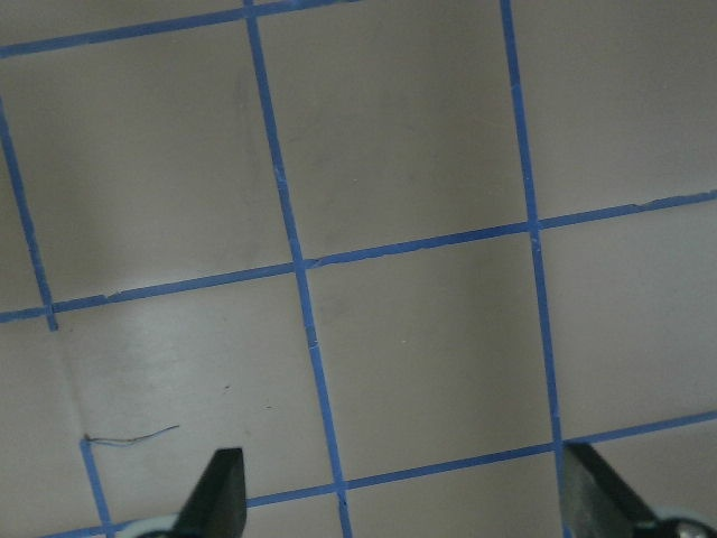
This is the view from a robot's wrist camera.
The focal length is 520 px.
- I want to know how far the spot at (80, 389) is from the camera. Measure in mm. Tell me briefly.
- Looks like 517 mm.
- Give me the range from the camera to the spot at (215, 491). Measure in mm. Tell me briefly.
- 120 mm.
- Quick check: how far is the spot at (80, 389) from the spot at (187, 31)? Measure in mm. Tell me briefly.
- Approximately 360 mm.
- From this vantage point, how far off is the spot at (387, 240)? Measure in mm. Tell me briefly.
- Roughly 517 mm from the viewpoint.
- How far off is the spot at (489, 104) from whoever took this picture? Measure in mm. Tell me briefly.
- Close to 504 mm.
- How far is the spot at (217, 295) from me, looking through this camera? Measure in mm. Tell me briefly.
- 513 mm, roughly.
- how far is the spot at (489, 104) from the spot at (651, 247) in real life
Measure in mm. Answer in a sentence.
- My estimate is 225 mm.
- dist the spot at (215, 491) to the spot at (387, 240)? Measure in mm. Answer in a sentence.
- It's about 409 mm.
